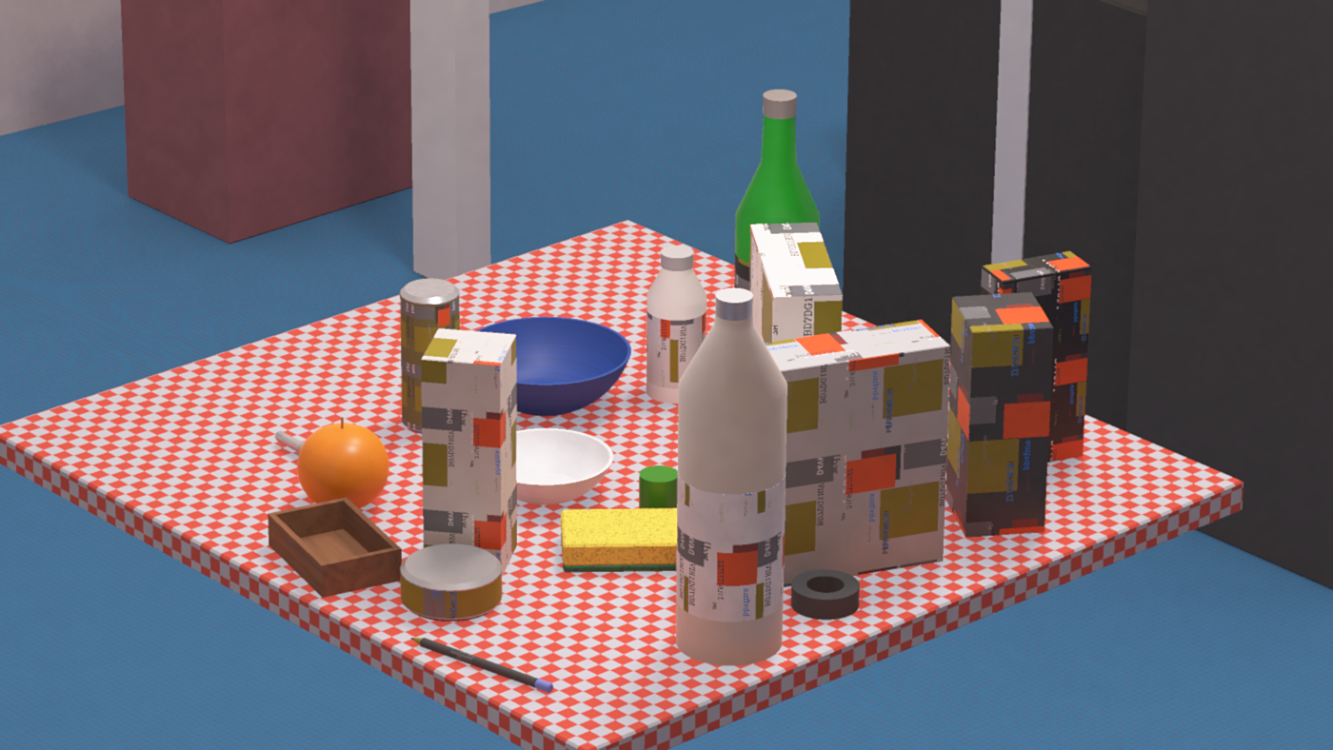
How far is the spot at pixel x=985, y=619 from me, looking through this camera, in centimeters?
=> 591
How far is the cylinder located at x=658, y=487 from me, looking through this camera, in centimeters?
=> 431
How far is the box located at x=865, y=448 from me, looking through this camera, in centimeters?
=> 420
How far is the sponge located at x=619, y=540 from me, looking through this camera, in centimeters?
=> 424
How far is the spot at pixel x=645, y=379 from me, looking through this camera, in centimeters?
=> 462
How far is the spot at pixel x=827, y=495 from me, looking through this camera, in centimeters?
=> 420
